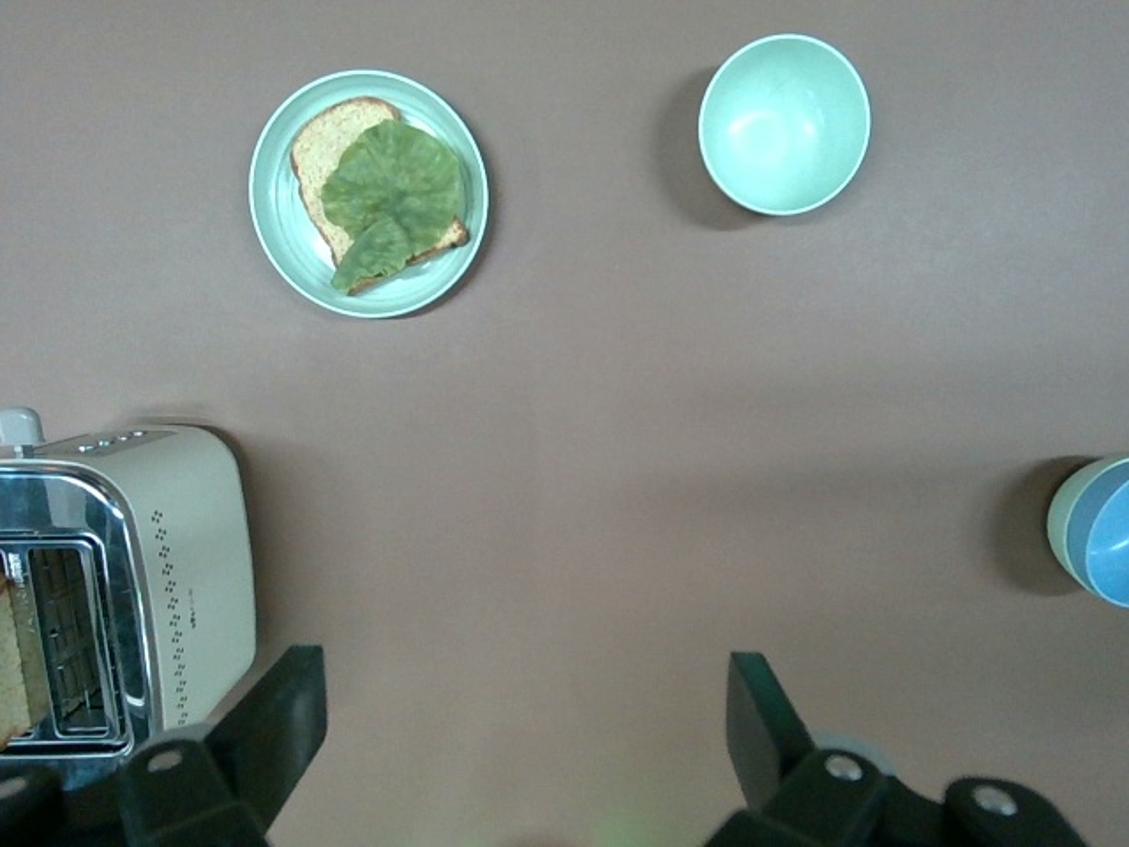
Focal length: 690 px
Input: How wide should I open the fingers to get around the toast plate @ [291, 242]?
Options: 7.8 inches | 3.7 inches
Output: 7.8 inches
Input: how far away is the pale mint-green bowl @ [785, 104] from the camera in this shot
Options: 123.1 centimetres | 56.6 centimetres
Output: 56.6 centimetres
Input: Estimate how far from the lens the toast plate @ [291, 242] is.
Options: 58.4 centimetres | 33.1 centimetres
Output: 58.4 centimetres
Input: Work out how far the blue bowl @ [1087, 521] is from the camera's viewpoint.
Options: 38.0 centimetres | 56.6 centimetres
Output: 56.6 centimetres
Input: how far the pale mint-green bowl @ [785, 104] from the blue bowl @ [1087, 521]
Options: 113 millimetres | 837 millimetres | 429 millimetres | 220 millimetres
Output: 429 millimetres
